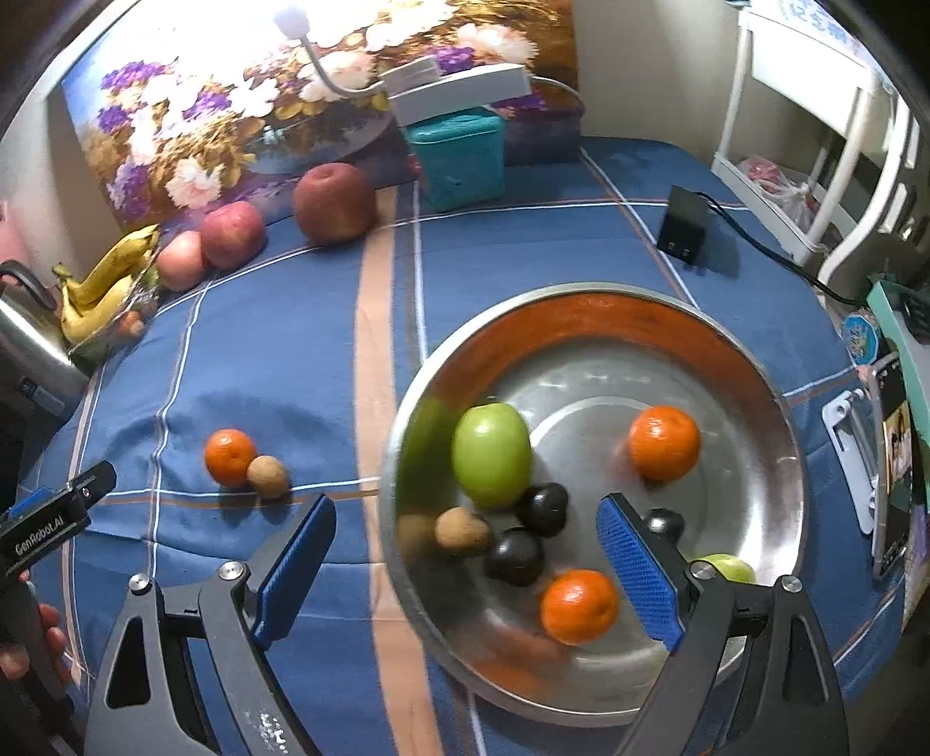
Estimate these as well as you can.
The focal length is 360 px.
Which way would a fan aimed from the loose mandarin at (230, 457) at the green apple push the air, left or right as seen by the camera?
right
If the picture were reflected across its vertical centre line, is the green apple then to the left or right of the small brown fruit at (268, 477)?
left
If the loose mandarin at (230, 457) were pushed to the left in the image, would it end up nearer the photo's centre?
no
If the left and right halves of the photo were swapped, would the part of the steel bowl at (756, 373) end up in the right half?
no
